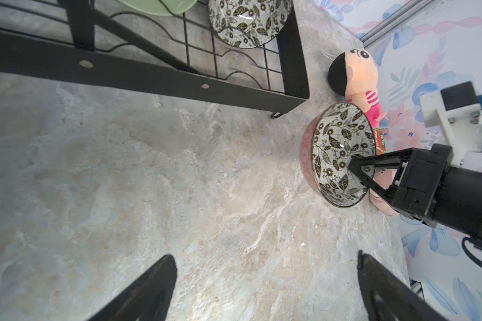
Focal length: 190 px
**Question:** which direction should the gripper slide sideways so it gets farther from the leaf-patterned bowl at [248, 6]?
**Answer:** right

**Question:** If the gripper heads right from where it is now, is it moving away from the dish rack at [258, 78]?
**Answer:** yes

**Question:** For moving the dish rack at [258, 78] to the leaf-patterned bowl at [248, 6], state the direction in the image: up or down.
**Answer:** up

